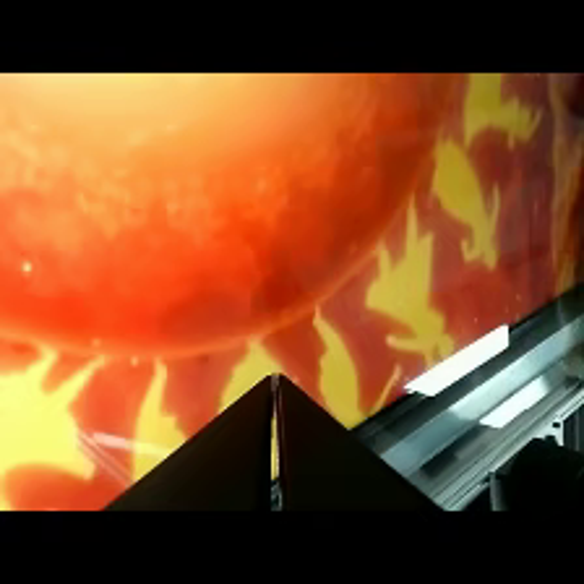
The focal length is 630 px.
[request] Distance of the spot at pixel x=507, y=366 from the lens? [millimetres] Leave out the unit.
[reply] 726
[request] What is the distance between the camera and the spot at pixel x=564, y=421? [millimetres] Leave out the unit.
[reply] 803
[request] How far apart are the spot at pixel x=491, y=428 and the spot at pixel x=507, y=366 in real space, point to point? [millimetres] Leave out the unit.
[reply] 77
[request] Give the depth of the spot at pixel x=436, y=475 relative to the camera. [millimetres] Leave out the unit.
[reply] 678
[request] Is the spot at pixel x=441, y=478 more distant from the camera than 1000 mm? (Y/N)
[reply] N.
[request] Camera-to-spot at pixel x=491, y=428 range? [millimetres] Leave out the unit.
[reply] 736
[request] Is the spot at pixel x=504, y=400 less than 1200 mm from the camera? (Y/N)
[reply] Y.
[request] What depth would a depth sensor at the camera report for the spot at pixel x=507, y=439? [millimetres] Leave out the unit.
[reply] 746
